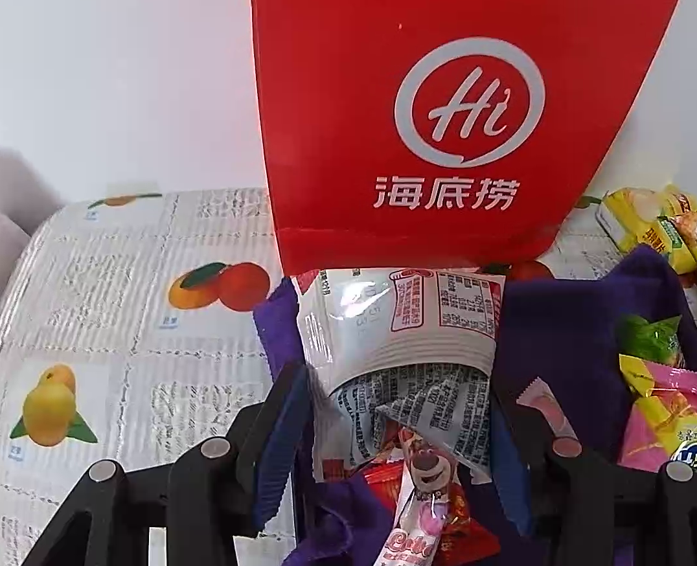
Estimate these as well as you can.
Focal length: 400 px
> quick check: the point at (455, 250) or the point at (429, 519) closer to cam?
Comparing the point at (455, 250) with the point at (429, 519), the nearer to the camera is the point at (429, 519).
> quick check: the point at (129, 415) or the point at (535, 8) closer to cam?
Comparing the point at (129, 415) with the point at (535, 8), the nearer to the camera is the point at (535, 8).
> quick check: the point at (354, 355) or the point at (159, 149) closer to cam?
Comparing the point at (354, 355) with the point at (159, 149), the nearer to the camera is the point at (354, 355).
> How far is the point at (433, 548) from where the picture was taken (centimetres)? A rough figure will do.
The point at (433, 548) has a depth from the camera of 16 cm.
